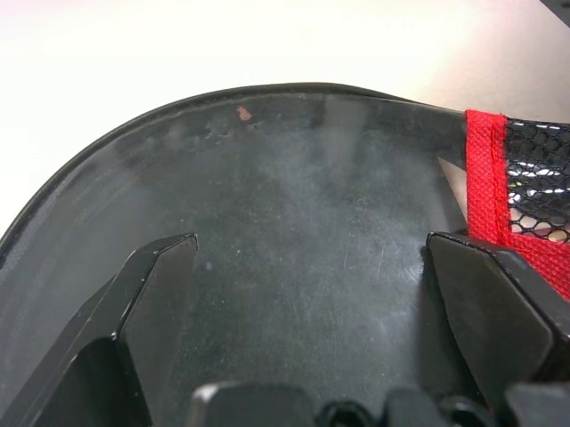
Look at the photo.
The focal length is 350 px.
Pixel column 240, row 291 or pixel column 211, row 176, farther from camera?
Pixel column 211, row 176.

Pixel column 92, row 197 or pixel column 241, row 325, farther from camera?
Pixel column 92, row 197.

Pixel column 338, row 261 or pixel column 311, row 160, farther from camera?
Pixel column 311, row 160.

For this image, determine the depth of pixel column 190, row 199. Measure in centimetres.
11.8cm.

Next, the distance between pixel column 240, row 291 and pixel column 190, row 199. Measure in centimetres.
3.8cm.

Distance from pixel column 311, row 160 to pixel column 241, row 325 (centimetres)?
6.1cm.

